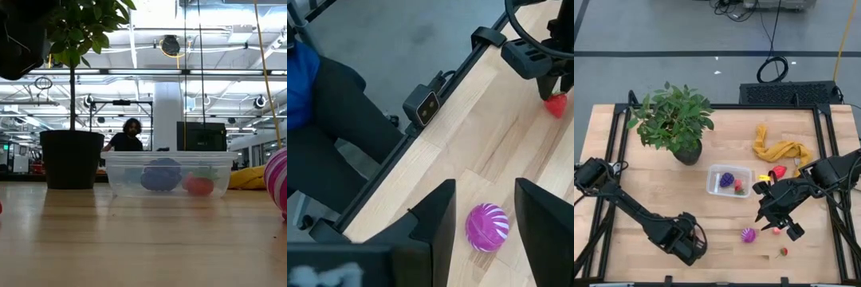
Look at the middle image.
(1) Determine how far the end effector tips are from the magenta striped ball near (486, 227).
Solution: The magenta striped ball near (486, 227) is 20 cm away.
